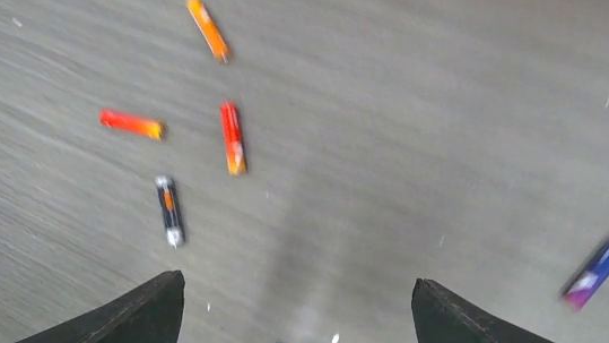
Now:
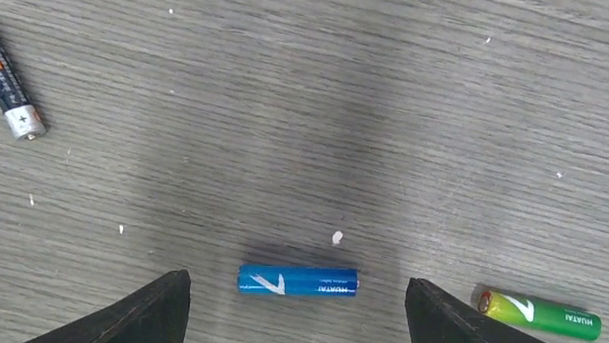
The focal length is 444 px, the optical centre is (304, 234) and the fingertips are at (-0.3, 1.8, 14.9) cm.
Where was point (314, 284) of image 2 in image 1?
out of view
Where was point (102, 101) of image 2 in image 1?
[219, 235]
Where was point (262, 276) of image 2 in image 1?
out of view
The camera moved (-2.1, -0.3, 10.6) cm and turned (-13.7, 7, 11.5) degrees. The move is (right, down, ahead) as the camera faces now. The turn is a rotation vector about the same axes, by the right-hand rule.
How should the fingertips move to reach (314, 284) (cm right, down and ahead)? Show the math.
In image 1: out of view, so can't triangulate
Depth: about 15.7 cm
Right of the camera = (x - centre x) * depth / focal length = (314 - 304) * 15.7 / 444 = 0.4 cm
Down from the camera = (y - centre y) * depth / focal length = (284 - 234) * 15.7 / 444 = 1.8 cm
Offset = (right, down, depth) - fingertips = (0.4, 1.8, 15.7) - (-0.3, 1.8, 14.9) = (0.7, 0.0, 0.8) cm
Between the fingers? maybe
